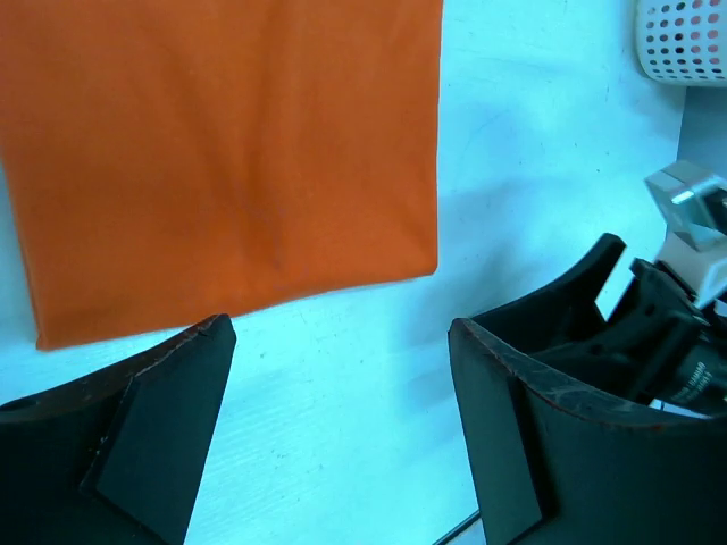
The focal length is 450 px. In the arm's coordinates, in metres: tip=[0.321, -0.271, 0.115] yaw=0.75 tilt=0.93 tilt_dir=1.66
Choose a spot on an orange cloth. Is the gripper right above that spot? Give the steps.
Orange cloth: at (212, 156)
Spot straight below the gripper: (232, 284)
Error right in the picture ≈ -0.007 m
Error up in the picture ≈ 0.060 m
Picture right, in the arm's axes = (cos(yaw), sin(yaw)) = (cos(0.75), sin(0.75)) = (0.732, 0.682)
Picture up, in the arm's axes = (-sin(yaw), cos(yaw)) = (-0.682, 0.732)
Move = error right × picture right + error up × picture up = -0.007 × (0.732, 0.682) + 0.060 × (-0.682, 0.732) = (-0.046, 0.039) m
Goal = tip + move = (0.321, -0.271) + (-0.046, 0.039) = (0.275, -0.232) m
Distance to move = √((-0.046)² + 0.039²) = 0.060 m
Lined up (within 0.02 m)? 0.060 ≥ 0.02, so no
